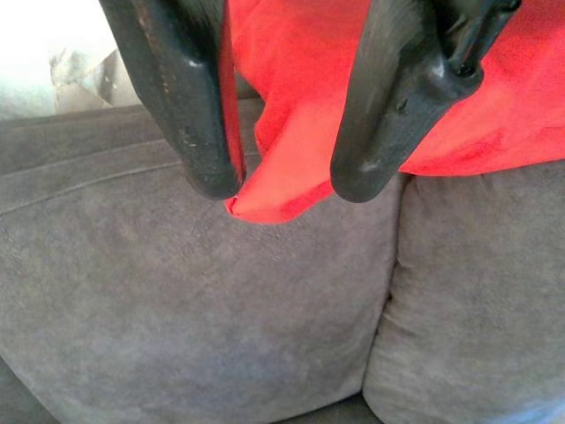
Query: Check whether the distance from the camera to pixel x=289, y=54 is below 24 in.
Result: Yes.
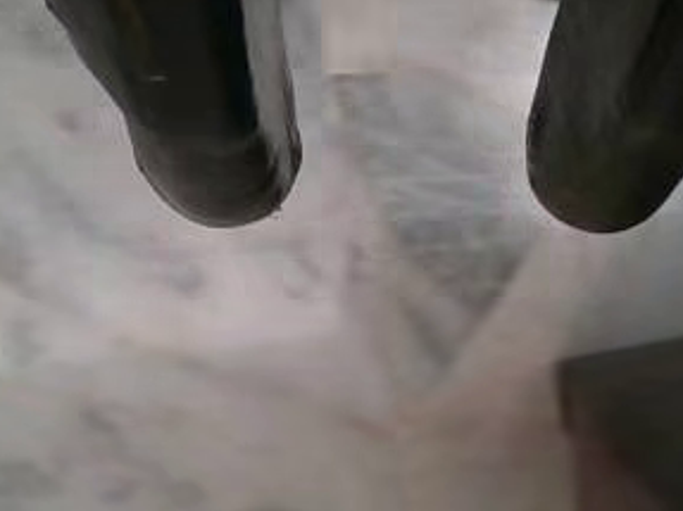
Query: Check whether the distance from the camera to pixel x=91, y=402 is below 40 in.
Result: Yes.
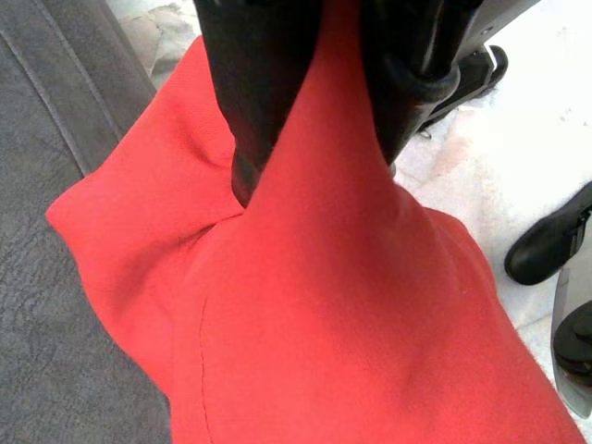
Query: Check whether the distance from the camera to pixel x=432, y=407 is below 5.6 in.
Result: Yes.
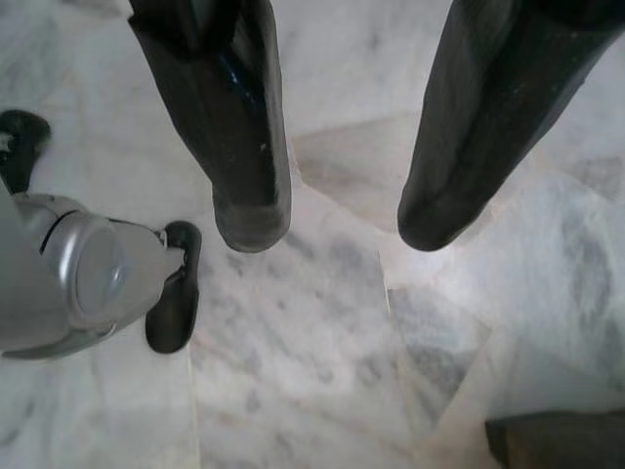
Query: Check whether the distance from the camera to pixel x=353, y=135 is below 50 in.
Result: Yes.
